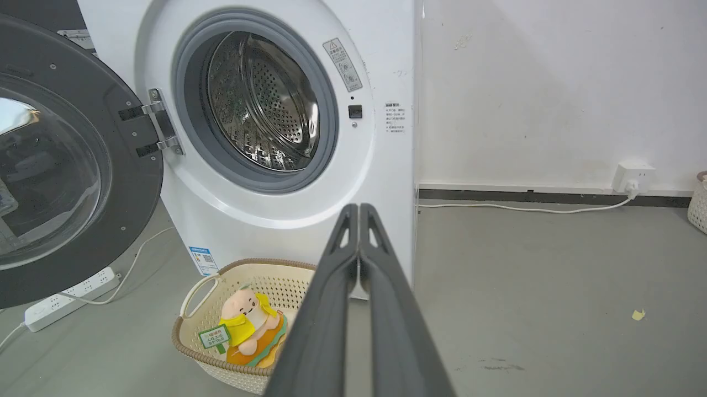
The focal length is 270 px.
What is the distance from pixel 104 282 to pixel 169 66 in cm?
74.5

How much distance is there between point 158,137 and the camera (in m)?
0.552

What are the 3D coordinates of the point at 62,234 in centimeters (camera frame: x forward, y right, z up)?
(47.1, -52.9, -7.3)

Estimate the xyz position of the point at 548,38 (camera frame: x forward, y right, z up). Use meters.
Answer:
(0.736, 0.552, 0.439)

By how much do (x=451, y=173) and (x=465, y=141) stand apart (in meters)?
0.127

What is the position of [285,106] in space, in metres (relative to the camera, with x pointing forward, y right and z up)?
(0.859, -0.210, 0.284)

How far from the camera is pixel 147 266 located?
0.910 meters

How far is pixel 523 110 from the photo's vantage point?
2.765 feet

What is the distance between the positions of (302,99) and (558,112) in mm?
794

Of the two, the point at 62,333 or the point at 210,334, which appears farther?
the point at 62,333

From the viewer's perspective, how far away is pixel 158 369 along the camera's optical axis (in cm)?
58.8

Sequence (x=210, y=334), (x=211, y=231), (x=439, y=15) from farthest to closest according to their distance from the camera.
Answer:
1. (x=439, y=15)
2. (x=211, y=231)
3. (x=210, y=334)

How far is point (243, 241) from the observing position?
660 millimetres

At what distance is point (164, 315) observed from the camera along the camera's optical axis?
71.9cm

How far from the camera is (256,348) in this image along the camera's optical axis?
0.530 meters

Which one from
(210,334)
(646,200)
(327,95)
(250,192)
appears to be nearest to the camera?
(327,95)

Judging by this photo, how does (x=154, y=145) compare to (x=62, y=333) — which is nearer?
(x=154, y=145)

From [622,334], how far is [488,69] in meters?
0.750

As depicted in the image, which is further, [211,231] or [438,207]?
[438,207]

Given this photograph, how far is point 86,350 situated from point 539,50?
4.780 ft

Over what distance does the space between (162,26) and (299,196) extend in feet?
1.275

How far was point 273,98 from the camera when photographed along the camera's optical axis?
850mm

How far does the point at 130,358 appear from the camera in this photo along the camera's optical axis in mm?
617
